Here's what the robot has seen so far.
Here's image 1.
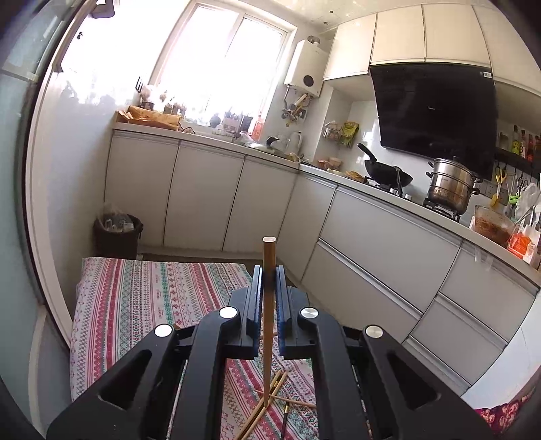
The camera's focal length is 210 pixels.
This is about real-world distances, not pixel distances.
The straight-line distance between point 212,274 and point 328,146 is 148.7 centimeters.
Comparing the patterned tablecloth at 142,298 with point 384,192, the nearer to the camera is the patterned tablecloth at 142,298.
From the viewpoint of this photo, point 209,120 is 154.1 centimeters away.
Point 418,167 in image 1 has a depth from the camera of 112.9 centimeters.
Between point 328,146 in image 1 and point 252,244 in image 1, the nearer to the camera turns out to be point 252,244 in image 1.
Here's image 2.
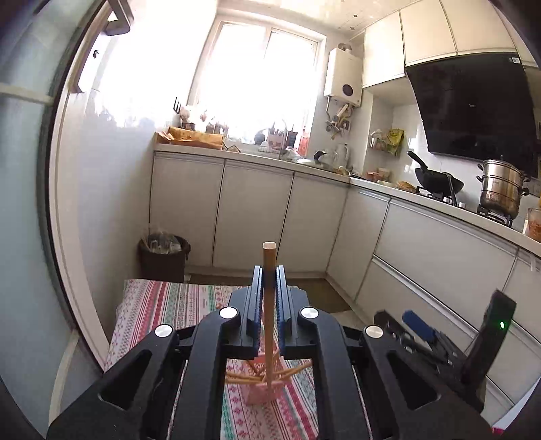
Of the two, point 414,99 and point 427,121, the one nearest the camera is point 427,121.
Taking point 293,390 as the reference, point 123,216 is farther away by 33.6 centimeters.
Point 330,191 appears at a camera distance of 128.4 centimeters.
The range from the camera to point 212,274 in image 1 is 71.1 centimeters.
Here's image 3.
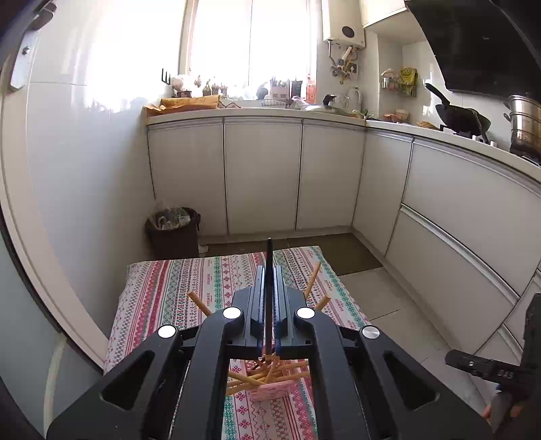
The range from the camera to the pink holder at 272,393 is 24.0 centimeters.
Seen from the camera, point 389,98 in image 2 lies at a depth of 133.3 centimeters.
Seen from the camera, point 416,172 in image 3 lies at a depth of 73.5 centimeters.
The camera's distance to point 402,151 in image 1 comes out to 121.6 centimeters.
